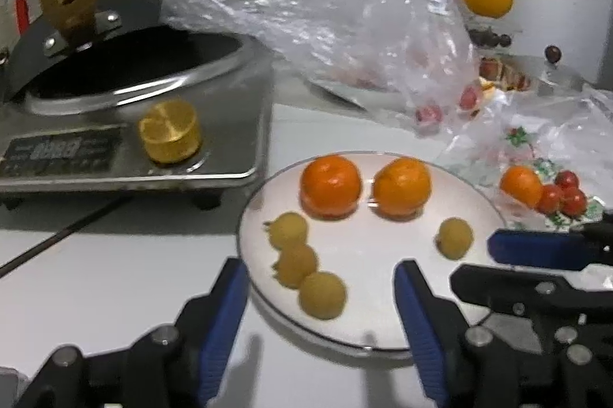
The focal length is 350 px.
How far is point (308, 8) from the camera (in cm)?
42.4
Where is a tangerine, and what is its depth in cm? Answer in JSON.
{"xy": [331, 180], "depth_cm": 24.0}
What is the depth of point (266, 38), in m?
0.380
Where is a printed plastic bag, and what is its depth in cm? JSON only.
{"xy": [369, 32], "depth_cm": 35.4}
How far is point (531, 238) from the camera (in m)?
0.144
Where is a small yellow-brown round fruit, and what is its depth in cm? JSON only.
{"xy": [321, 297], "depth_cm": 17.8}
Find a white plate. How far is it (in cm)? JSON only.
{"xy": [360, 248], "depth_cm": 23.5}
